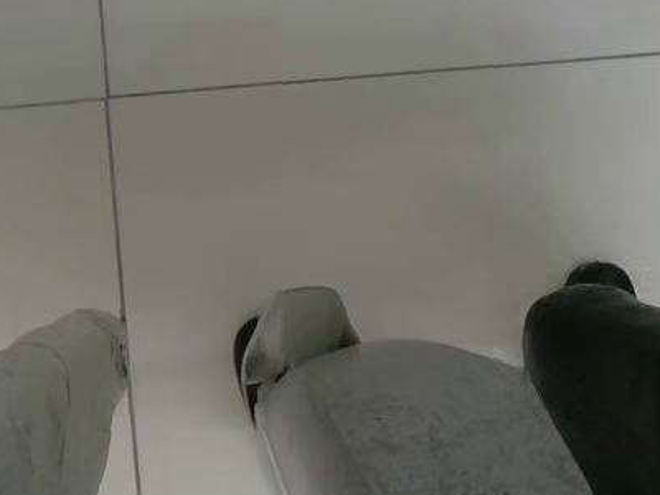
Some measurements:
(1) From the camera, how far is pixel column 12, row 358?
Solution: 3.1 in.
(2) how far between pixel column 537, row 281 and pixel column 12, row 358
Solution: 23.4 in.
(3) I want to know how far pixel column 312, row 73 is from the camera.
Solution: 24.6 in.
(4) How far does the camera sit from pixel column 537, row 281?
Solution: 24.7 in.
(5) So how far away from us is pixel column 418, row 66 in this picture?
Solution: 24.8 in.
